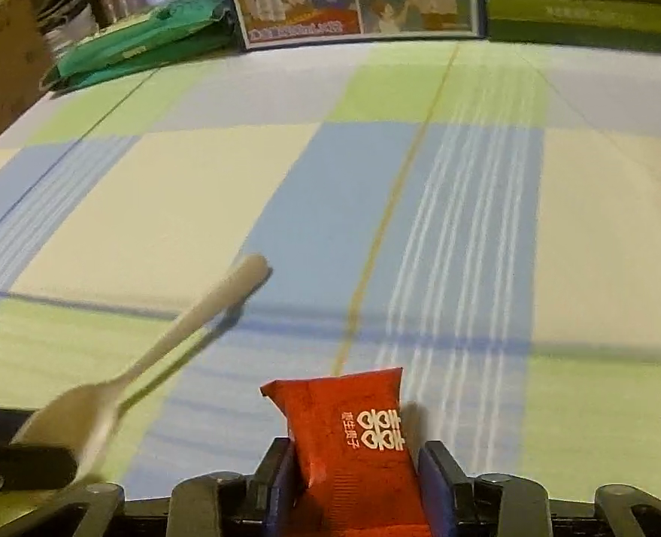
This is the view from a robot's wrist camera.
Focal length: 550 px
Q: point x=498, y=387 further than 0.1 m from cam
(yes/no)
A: yes
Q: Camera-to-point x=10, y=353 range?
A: 0.27 m
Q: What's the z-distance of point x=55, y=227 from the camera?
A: 0.35 m
